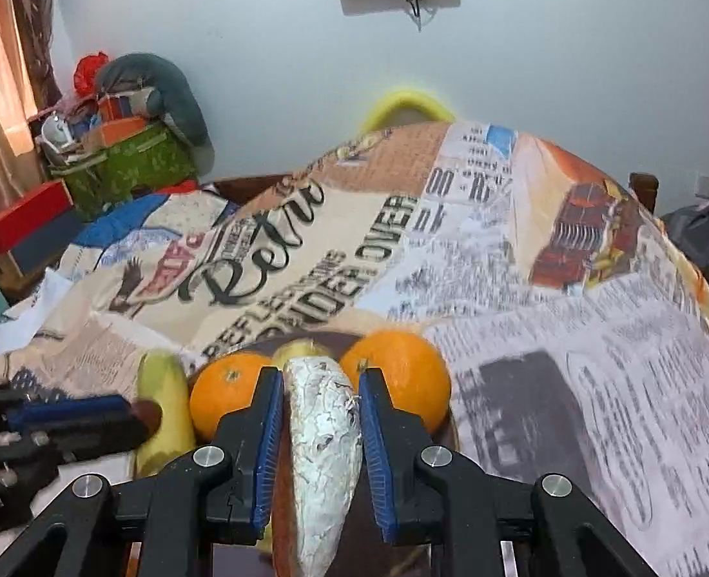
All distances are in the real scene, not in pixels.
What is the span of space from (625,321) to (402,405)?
0.220 m

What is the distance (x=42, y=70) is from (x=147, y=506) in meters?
2.274

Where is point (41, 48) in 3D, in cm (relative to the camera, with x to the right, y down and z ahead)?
(-154.4, -123.1, 126.5)

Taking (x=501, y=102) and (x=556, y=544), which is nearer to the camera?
(x=556, y=544)

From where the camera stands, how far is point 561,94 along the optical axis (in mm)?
1149

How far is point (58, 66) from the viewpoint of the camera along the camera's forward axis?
143.8cm

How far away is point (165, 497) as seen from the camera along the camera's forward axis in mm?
61

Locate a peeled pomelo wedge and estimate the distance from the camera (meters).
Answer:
(322, 470), 0.103 meters

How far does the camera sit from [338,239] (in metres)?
0.475

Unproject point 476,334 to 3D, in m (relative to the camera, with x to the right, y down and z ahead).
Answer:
(0.090, 0.034, 0.284)

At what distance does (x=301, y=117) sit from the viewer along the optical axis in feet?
4.820

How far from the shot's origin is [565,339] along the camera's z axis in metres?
0.265

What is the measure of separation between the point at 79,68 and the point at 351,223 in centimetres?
197.8

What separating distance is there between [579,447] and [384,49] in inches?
54.84

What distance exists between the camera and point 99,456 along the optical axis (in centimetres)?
12.1

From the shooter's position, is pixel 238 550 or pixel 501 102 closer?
pixel 238 550

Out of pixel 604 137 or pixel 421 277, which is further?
pixel 604 137

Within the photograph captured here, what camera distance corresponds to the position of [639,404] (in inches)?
8.23
